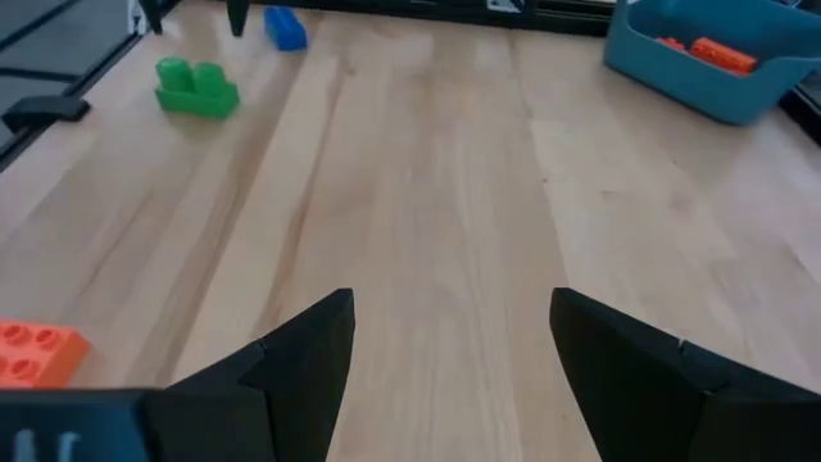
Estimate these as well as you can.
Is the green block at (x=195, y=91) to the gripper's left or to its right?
left

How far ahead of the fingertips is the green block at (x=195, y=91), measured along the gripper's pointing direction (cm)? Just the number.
28.3

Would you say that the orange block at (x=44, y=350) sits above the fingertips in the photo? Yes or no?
No.

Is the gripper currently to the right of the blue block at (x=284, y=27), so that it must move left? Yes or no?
Yes.

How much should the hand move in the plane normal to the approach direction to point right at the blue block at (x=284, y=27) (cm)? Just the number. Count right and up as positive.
-15.0, 10.8

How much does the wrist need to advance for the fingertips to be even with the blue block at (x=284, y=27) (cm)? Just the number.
40.0

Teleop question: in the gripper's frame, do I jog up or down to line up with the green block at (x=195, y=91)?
up

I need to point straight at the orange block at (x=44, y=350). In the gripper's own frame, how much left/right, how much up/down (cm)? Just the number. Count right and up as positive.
-19.3, -7.0

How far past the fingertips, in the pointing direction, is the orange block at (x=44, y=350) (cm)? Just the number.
7.4

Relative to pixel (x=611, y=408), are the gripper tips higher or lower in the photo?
Higher.

